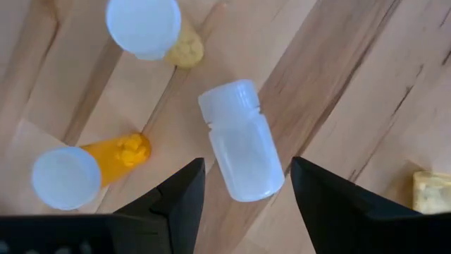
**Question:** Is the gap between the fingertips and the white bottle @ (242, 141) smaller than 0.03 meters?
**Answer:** Yes.

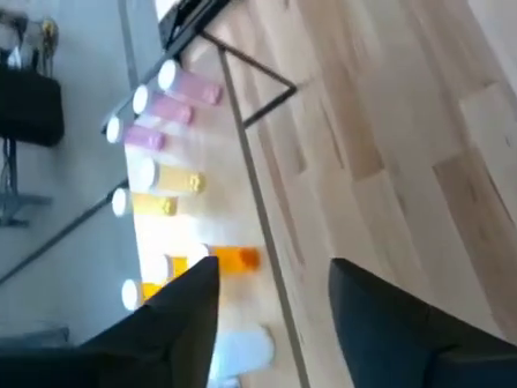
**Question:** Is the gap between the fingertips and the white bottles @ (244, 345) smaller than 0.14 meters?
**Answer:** No.

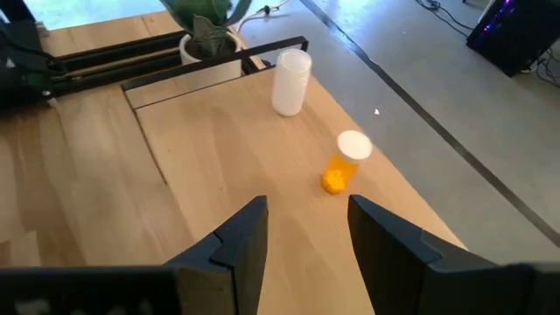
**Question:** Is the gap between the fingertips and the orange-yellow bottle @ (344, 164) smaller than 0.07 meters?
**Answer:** No.

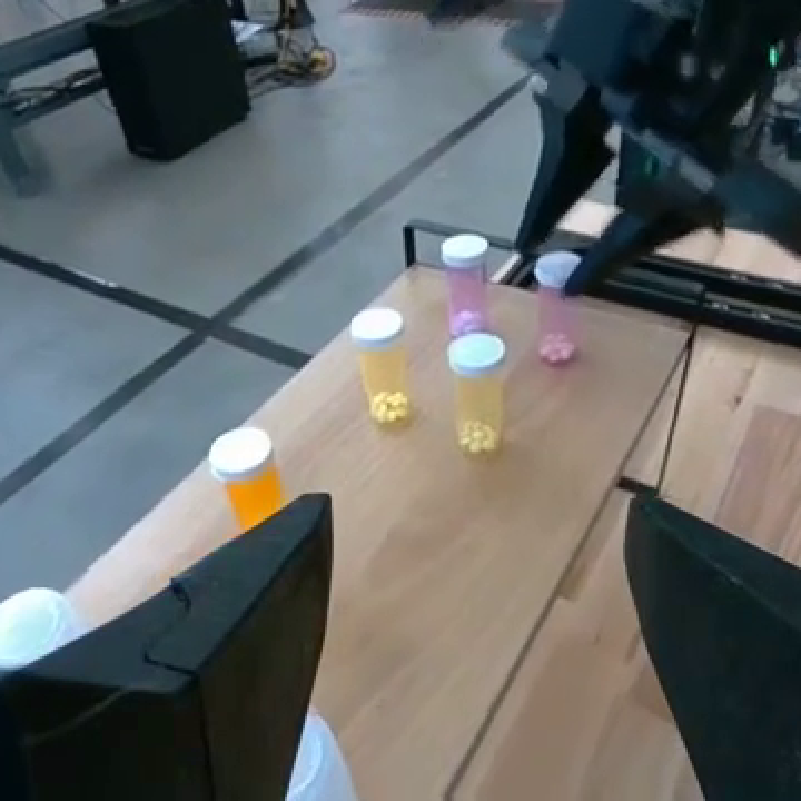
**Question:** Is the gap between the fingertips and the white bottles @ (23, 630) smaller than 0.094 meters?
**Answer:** No.

